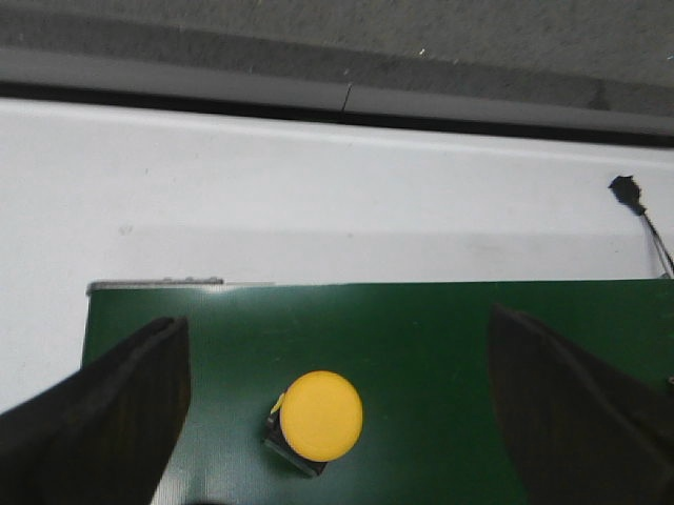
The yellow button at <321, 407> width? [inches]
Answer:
My estimate is 1.5 in.
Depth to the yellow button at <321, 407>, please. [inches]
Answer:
About 9.3 in from the camera.
